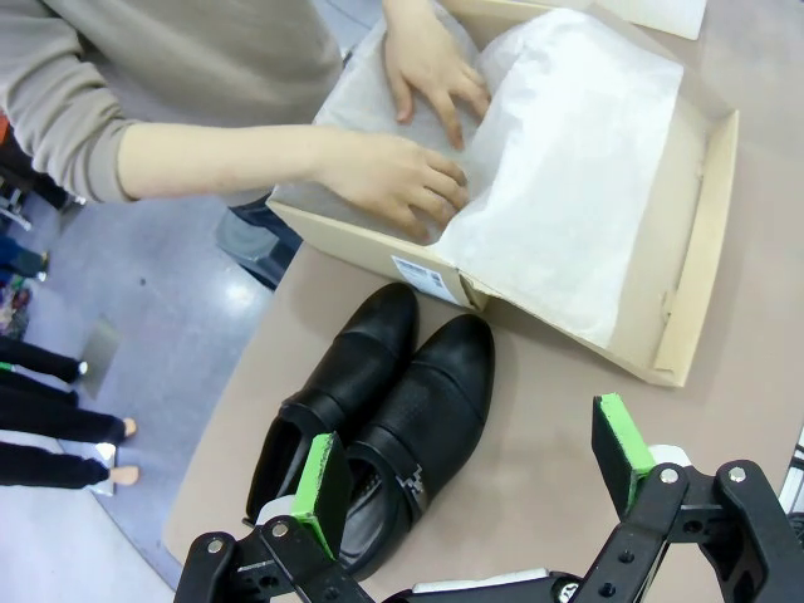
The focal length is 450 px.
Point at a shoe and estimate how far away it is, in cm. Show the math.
Location: (420, 439)
Edge pixels: (374, 416), (454, 474)
Span in pixels = √((454 - 374)² + (474 - 416)²) = 99 px
True span ≈ 8.8 cm
Distance = focal length × true span / span in pixels = 450 × 8.8 / 99 = 40.0 cm
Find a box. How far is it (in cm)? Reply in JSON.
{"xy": [668, 285], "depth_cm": 39.9}
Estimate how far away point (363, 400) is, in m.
0.397
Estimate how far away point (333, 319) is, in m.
0.499
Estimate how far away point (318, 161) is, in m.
0.363
